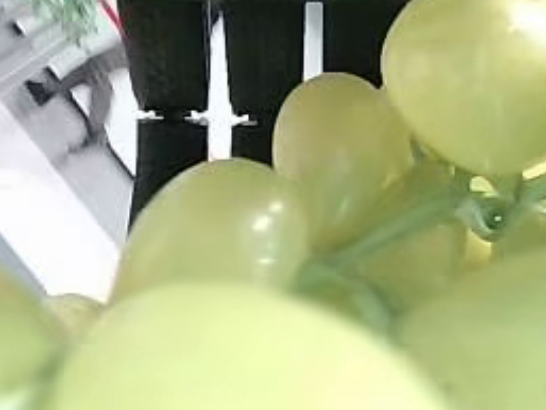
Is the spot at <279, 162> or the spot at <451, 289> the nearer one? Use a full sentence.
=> Between the spot at <279, 162> and the spot at <451, 289>, the one that comes first in depth is the spot at <451, 289>.
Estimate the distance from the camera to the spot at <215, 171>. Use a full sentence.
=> The depth of the spot at <215, 171> is 8.3 cm.
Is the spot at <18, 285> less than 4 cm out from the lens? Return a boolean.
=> False
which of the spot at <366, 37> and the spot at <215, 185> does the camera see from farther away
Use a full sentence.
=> Depth comparison of the spot at <366, 37> and the spot at <215, 185>: the farther is the spot at <366, 37>.
